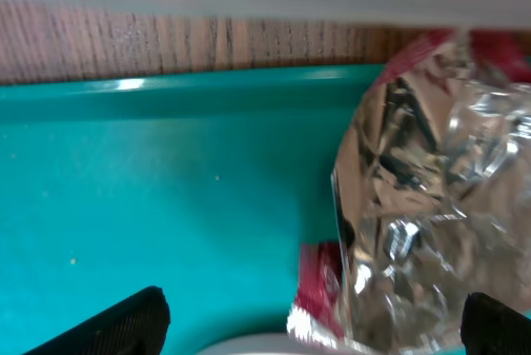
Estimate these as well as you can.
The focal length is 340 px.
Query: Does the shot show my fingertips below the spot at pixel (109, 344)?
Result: No.
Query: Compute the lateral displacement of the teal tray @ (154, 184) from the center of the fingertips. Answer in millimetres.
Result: 68 mm to the left.
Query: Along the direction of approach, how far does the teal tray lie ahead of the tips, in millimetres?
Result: 59 mm.
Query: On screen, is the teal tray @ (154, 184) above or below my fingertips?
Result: Above.
